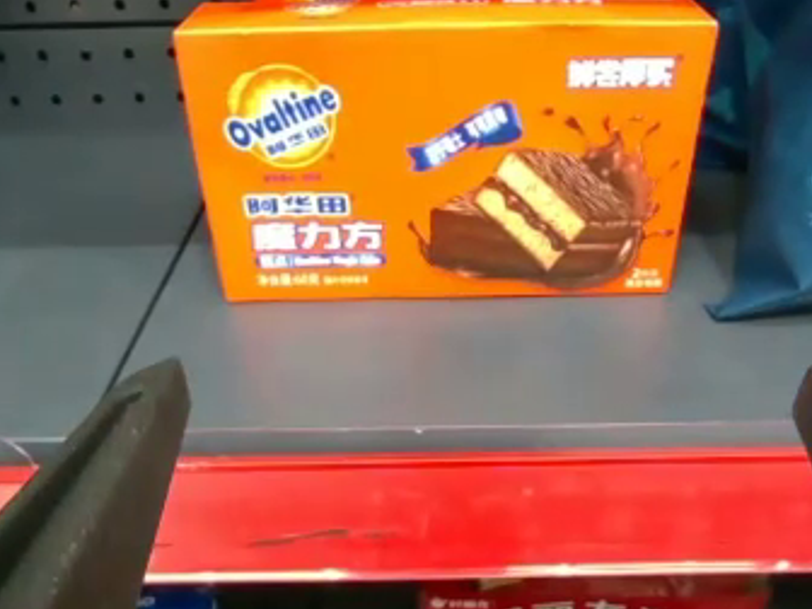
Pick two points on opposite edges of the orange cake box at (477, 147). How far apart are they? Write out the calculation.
Real size ≈ 17.5 cm
Endpoints: (196, 152), (694, 144)
Size in the image = √((694 - 196)² + (152 - 144)²) = 498 px
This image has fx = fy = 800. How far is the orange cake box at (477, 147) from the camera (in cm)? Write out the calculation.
Distance from the camera = focal length · real size / size in the image = 800 · 17.5 / 498 = 28.1 cm
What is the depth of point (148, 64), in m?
0.466
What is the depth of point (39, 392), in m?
0.267
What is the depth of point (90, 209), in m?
0.383
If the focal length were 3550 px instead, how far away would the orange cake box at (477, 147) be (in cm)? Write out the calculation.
Distance from the camera = focal length · real size / size in the image = 3550 · 17.5 / 498 = 124.7 cm
